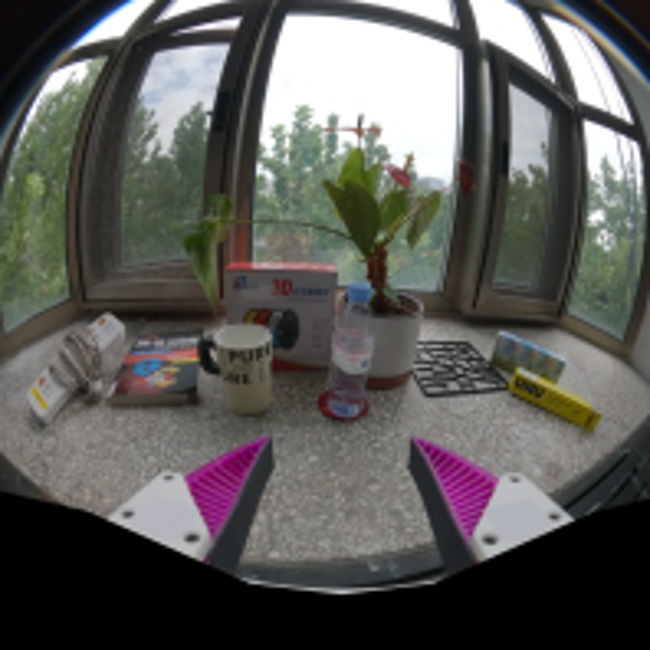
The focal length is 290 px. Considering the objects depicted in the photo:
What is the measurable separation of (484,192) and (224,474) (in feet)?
3.073

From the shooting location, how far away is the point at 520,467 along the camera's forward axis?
33.4 centimetres

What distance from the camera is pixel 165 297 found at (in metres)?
0.730

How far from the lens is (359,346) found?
0.400m

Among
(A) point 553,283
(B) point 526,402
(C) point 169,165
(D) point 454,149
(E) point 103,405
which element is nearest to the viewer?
(E) point 103,405

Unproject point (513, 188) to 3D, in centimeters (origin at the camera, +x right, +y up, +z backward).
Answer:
(67.1, 50.3, -78.0)

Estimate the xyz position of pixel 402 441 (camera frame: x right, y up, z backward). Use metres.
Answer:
(0.119, -0.182, -0.411)

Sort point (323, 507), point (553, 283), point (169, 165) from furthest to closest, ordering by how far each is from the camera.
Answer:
point (553, 283) → point (169, 165) → point (323, 507)

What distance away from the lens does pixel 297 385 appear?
1.765ft

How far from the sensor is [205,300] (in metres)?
0.757

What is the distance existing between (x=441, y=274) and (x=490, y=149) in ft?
1.552

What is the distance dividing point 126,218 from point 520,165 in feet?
4.454

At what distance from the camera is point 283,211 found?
0.794 m

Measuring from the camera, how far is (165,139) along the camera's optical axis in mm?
609

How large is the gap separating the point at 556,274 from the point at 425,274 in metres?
0.639

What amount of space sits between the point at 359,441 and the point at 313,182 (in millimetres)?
698

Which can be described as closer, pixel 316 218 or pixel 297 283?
pixel 297 283

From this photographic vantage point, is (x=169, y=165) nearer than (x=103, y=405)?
No

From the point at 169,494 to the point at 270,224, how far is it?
82.0 cm

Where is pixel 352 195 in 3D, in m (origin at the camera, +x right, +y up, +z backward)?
(0.041, 0.203, -0.415)

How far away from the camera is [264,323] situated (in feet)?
1.780

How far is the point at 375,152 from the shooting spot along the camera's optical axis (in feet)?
2.428

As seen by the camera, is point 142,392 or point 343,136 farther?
point 343,136
